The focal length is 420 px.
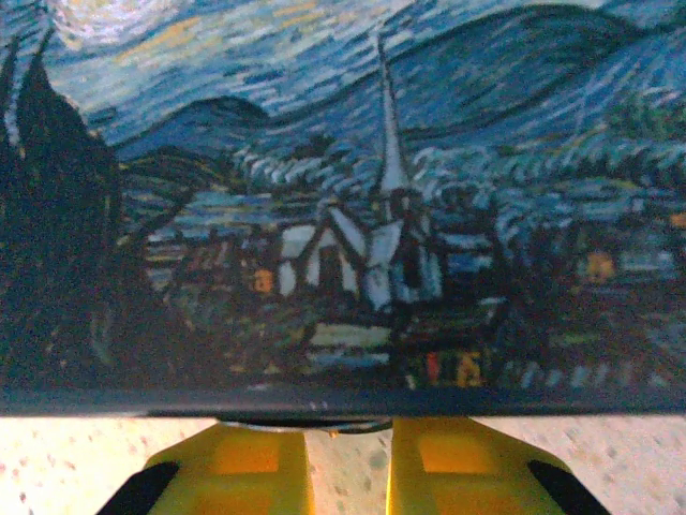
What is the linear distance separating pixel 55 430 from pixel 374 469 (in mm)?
95

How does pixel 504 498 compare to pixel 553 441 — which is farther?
pixel 553 441

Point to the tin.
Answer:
(343, 215)

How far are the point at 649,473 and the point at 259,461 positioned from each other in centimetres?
9.5

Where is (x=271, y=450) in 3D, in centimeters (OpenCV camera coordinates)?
(-1.2, 3.2, 7.1)

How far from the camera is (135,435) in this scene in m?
0.120

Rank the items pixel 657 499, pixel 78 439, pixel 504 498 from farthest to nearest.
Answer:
pixel 78 439 → pixel 657 499 → pixel 504 498

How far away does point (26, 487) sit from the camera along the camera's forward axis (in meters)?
0.121

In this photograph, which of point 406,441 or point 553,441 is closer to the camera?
point 406,441

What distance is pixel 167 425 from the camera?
0.119m

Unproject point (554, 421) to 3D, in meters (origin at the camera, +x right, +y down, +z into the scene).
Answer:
(0.054, 0.041, 0.107)

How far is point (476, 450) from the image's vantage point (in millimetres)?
70

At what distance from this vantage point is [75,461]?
0.121 meters

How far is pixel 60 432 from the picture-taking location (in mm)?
123

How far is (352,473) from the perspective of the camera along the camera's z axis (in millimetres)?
110

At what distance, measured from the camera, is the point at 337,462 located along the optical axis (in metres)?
0.111

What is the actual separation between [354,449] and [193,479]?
0.060 m

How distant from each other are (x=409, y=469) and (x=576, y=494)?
0.022 meters
